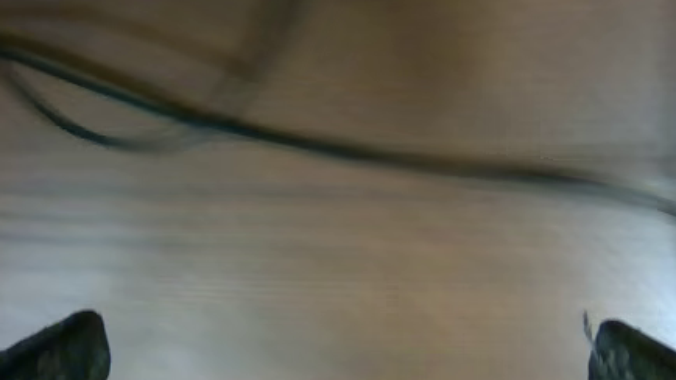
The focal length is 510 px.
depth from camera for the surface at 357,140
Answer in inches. About 6.0 inches.
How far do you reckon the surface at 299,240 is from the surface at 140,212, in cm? About 6.0 centimetres.
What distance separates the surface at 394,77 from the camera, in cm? About 14.2 centimetres.
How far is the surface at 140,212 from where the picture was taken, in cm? About 18.6 centimetres.
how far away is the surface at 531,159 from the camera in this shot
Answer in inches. About 5.6 inches.
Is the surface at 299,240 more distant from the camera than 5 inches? Yes.
